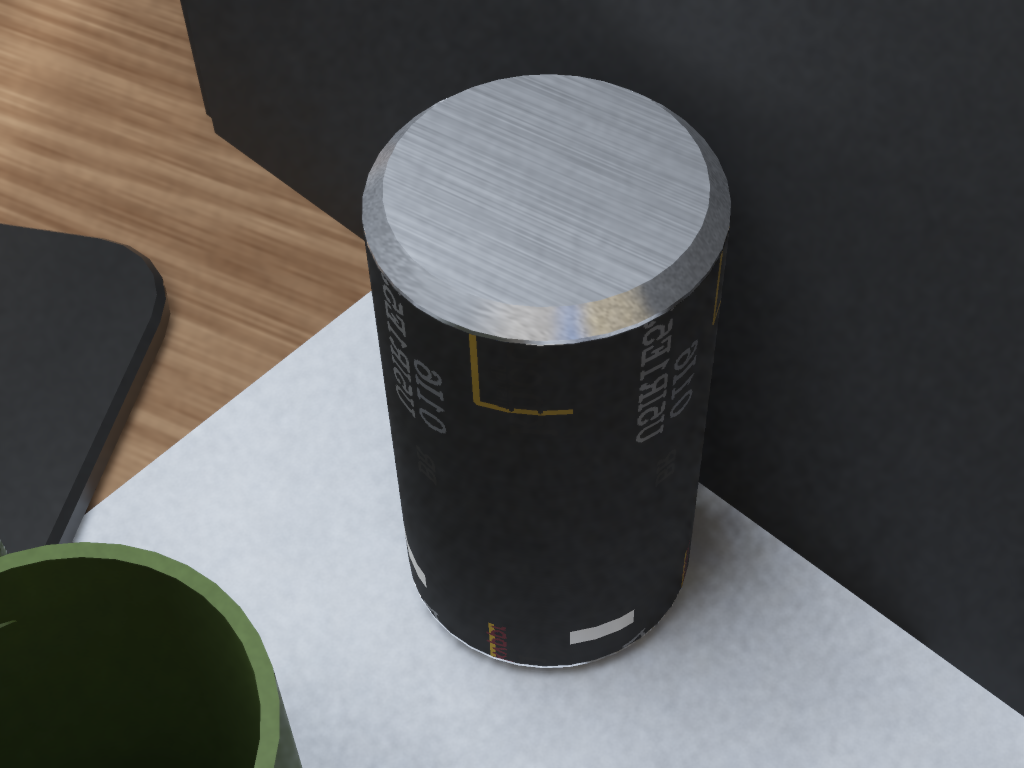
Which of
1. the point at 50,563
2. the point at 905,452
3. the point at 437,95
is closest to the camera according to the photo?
the point at 50,563

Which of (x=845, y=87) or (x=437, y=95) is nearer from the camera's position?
(x=845, y=87)

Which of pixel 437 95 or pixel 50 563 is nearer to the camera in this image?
pixel 50 563

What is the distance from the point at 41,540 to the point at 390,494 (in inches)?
3.25

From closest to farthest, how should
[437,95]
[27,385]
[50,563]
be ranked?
[50,563] < [437,95] < [27,385]

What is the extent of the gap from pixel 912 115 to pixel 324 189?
212mm

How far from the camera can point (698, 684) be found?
355 mm

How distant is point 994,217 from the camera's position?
265 millimetres

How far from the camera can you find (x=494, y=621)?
342 mm

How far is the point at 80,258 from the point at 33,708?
0.528ft

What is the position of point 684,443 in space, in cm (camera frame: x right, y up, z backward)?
(3.4, -1.2, -31.0)

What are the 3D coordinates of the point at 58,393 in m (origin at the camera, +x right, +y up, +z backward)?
(-0.113, -0.002, -0.398)

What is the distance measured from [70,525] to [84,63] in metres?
0.177

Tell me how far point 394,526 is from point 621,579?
7.3cm

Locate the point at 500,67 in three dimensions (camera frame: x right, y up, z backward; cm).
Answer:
(-0.2, 6.8, -34.3)

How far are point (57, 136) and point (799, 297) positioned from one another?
0.253 meters

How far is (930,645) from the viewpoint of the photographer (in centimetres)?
35.8

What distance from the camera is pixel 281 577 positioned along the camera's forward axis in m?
0.375

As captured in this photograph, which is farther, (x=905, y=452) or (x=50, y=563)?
(x=905, y=452)

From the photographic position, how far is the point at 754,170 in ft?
0.992

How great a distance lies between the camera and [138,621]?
0.283 m

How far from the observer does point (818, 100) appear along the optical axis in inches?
10.96

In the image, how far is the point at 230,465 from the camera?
39.5cm
